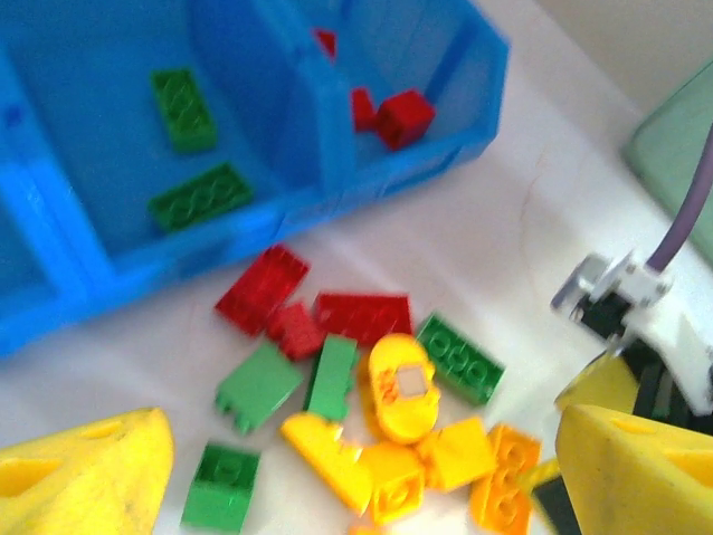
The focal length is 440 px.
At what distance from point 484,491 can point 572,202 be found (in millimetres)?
289

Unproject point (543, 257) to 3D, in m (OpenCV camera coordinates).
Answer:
(0.165, -0.009, 0.385)

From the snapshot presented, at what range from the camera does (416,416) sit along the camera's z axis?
0.862 ft

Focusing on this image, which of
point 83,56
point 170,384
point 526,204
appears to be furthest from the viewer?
point 526,204

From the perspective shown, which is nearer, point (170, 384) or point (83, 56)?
point (170, 384)

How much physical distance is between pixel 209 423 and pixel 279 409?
0.042m

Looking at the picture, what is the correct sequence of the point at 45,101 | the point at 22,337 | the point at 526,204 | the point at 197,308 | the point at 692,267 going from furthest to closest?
the point at 692,267
the point at 526,204
the point at 45,101
the point at 197,308
the point at 22,337

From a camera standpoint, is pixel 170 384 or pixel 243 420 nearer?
pixel 243 420

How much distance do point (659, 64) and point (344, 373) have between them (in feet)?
1.963

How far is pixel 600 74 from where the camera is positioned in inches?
21.18

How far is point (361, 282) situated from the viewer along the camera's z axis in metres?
0.327

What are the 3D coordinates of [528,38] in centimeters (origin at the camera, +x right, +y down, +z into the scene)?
(20.8, -27.8, 52.8)

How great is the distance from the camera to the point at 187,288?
29.0 cm

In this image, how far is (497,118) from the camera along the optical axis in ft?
1.129

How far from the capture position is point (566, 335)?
357 millimetres

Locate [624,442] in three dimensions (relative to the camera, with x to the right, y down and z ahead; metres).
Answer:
(0.044, 0.029, 0.072)

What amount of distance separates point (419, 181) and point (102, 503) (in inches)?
12.18

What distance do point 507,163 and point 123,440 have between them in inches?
16.37

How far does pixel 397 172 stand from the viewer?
0.316 m

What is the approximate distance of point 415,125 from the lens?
0.367 meters

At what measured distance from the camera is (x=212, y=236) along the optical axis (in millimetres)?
252

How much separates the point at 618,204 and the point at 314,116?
348 mm

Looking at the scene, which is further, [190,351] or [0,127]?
[190,351]
